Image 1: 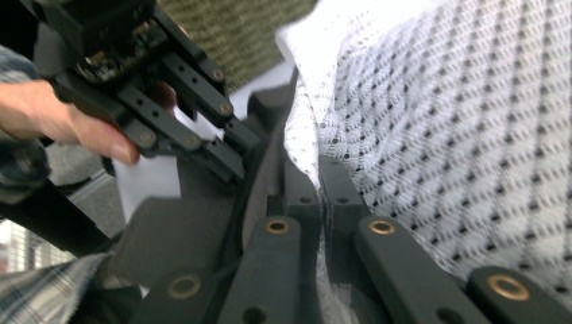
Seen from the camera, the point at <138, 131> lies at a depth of 151 mm.
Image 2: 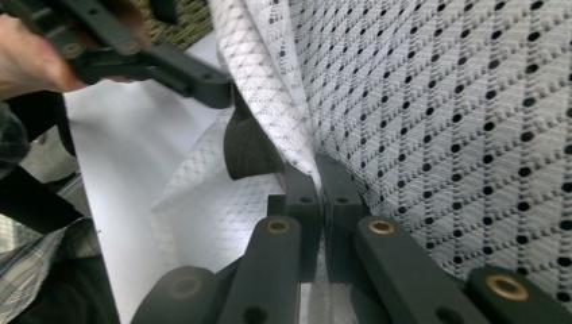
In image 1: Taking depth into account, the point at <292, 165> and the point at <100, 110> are 108 mm apart.
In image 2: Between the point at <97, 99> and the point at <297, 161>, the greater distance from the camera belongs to the point at <97, 99>.
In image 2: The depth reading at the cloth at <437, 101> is 107 mm.
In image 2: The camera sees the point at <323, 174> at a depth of 93 mm.
